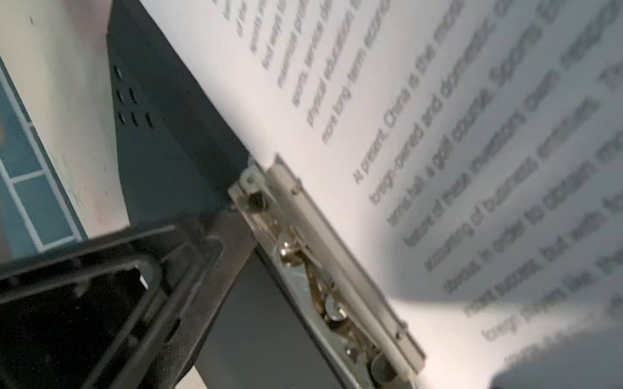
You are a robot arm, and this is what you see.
distance from camera to the metal spine clip at (337, 291)? Answer in centimeters. Answer in a sentence. Answer: Measured from the camera, the metal spine clip at (337, 291) is 12.4 cm away.
Tell me the distance from the camera to the spot at (269, 279). Answer in centimeters. Answer in a sentence. Answer: Looking through the camera, the spot at (269, 279) is about 16.3 cm away.
Check whether the spot at (152, 134) lies at a greater depth than the spot at (473, 209). Return a boolean. Answer: true
What is the Euclidean distance between the metal spine clip at (337, 291) and the spot at (476, 46)? Answer in centimeters. Answer in a sentence. Answer: In the real scene, the metal spine clip at (337, 291) and the spot at (476, 46) are separated by 8.2 cm, point to point.
